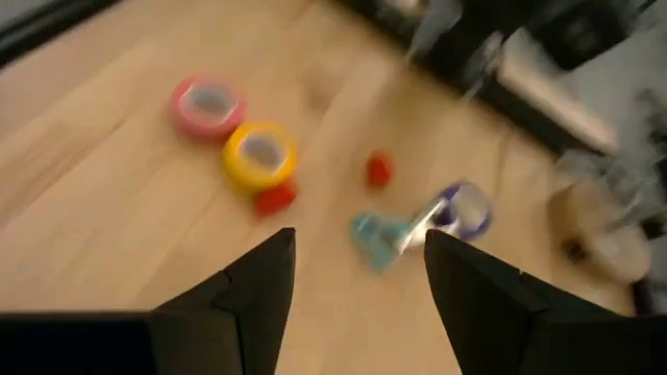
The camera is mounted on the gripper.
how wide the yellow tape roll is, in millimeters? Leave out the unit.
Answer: 64
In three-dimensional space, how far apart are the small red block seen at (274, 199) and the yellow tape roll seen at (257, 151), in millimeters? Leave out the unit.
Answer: 49
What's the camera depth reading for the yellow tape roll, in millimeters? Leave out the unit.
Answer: 303
